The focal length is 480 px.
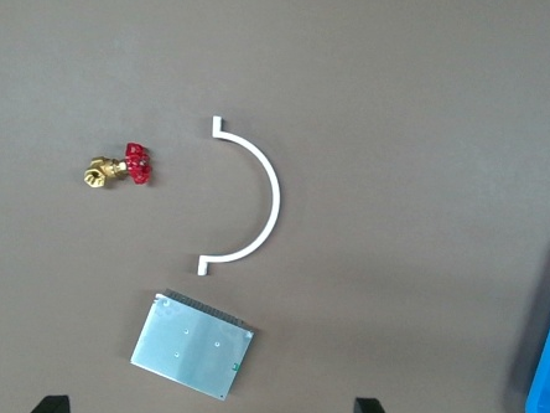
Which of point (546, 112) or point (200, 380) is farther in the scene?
point (546, 112)

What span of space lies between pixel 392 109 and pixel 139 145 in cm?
31.4

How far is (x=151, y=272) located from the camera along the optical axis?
2.012 feet

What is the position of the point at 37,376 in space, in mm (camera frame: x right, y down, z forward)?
(-322, 230, 613)

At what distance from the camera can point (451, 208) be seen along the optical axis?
2.054 feet

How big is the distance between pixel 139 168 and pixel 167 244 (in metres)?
0.109

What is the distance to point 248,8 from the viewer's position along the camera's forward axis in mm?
603

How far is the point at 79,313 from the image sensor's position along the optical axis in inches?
24.07

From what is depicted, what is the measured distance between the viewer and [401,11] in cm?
61.2

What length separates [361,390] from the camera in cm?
63.2

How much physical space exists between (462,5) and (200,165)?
37.4 centimetres

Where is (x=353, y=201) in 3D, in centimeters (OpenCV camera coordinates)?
(9.9, -0.5, 62.0)

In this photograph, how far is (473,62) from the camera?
61.8 centimetres

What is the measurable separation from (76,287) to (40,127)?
0.211 meters

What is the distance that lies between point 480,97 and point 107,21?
471 mm

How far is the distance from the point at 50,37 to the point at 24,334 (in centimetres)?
38.5

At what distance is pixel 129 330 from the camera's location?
61.6cm

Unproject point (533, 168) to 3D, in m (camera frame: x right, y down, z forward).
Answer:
(0.323, -0.047, 0.628)

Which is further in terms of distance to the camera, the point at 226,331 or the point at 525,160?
the point at 525,160

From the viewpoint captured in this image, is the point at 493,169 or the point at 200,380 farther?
the point at 493,169

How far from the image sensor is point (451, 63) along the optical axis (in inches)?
24.31
